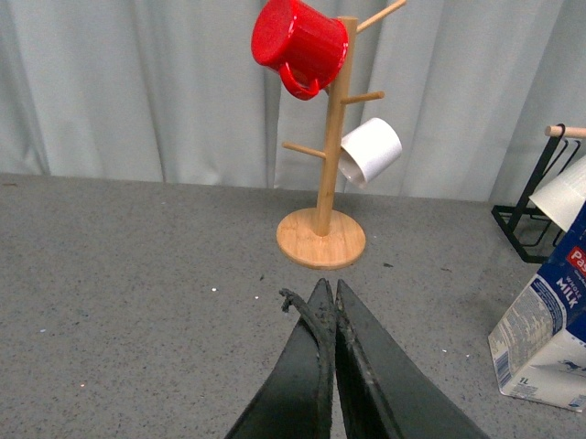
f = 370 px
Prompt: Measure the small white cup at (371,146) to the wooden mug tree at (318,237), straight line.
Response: 14.9 cm

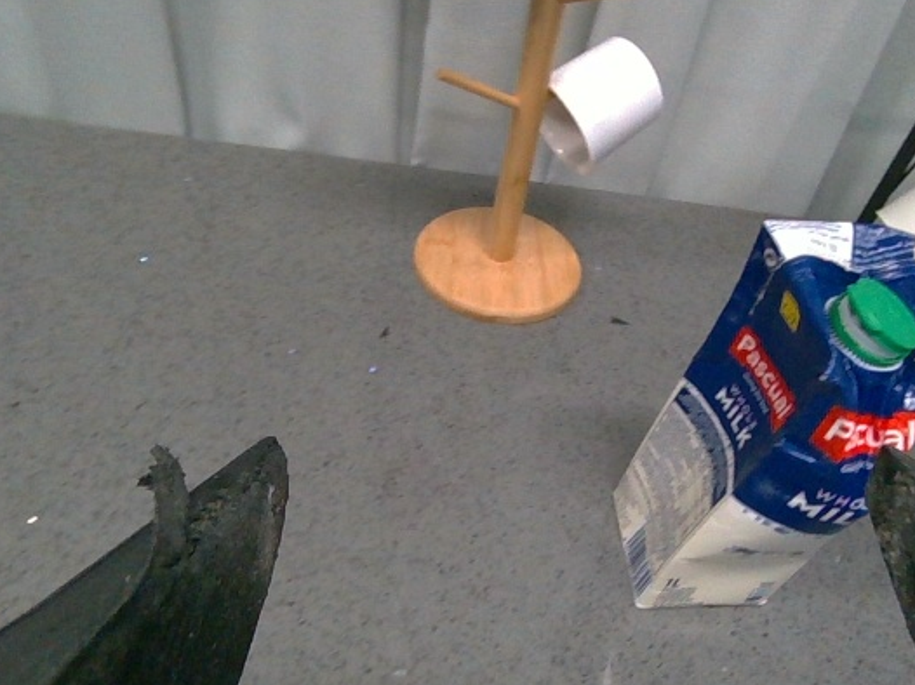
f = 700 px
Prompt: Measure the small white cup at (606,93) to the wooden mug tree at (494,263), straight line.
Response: 14.8 cm

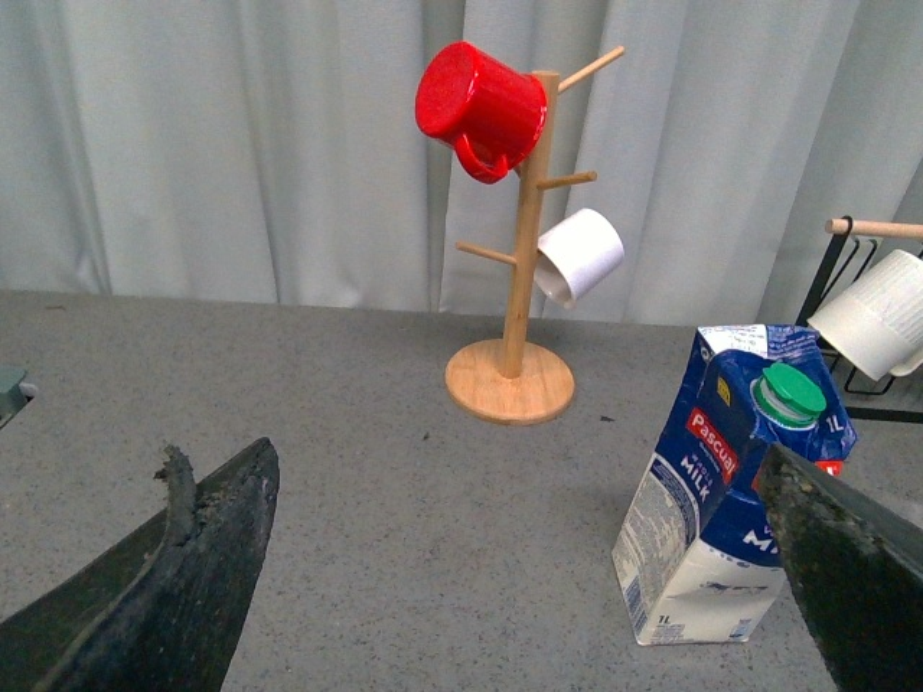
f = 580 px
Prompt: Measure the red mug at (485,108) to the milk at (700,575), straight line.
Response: 31.1 cm

